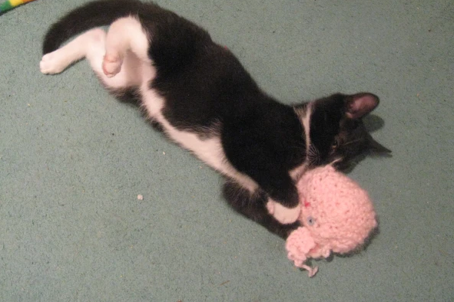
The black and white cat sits 60cm from the camera.
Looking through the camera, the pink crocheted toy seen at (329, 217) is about 54cm away.
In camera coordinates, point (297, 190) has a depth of 59cm.
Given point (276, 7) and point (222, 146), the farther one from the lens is point (276, 7).
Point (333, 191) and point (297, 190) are 5cm apart.
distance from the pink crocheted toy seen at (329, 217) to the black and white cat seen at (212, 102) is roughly 18cm
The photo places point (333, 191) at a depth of 55cm.
